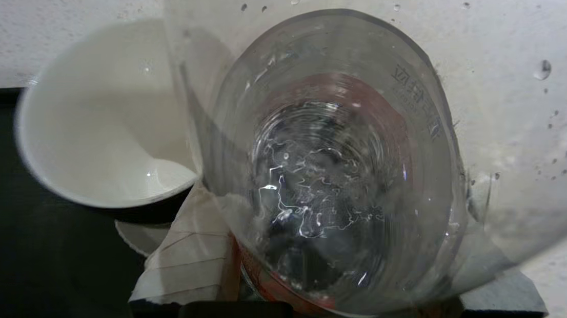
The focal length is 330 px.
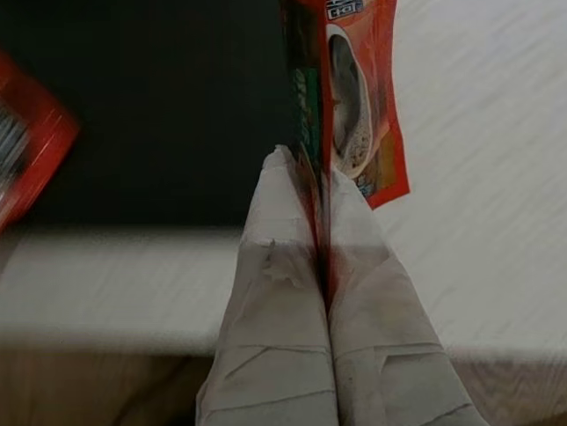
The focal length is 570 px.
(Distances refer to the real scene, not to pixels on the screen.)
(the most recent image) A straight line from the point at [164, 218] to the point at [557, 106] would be 6 inches long.
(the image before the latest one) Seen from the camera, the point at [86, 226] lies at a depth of 8 inches.
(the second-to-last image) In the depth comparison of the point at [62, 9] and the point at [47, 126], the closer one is the point at [47, 126].
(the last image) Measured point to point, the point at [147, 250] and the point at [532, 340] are 6 inches apart.
